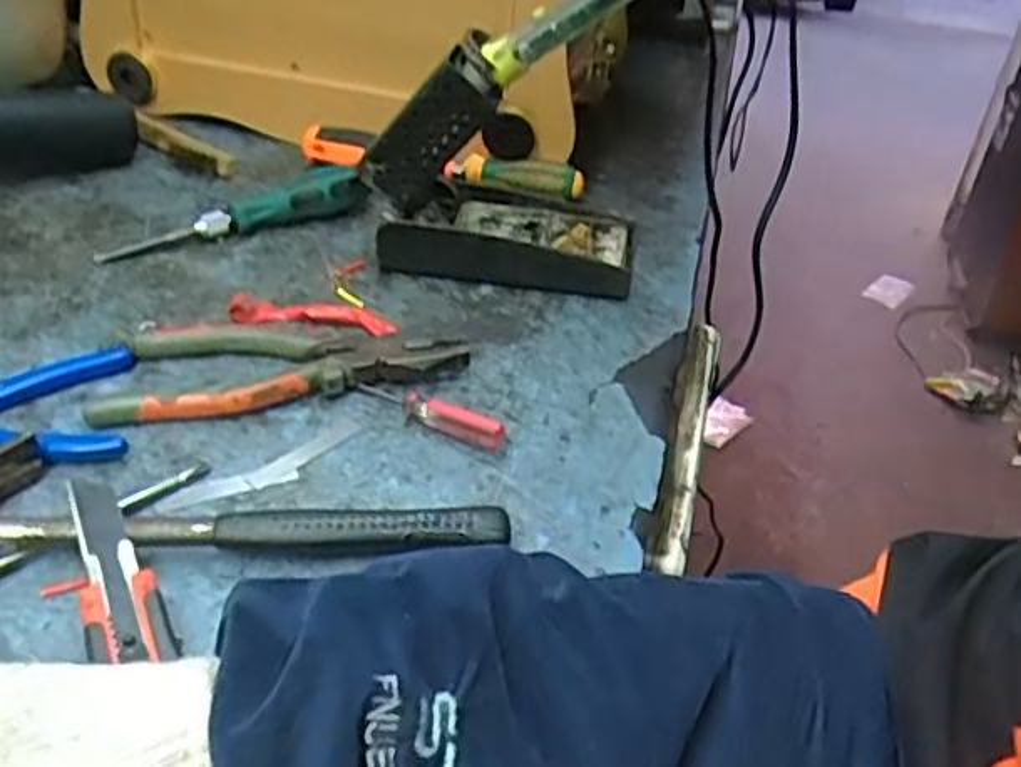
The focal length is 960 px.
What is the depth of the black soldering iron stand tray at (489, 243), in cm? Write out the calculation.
Endpoints: (377, 228), (632, 260)
Actual size ≈ 16.5 cm
Size in the image = √((632 − 377)² + (260 − 228)²) = 257 px
Depth = focal length × actual size ÷ size in the image = 960 × 16.5 ÷ 257 = 61.6 cm
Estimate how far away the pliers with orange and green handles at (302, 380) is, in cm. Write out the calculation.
Endpoints: (86, 421), (471, 348)
Actual size ≈ 20.9 cm
Size in the image = √((471 − 86)² + (421 − 348)²) = 392 px
Depth = focal length × actual size ÷ size in the image = 960 × 20.9 ÷ 392 = 51.2 cm
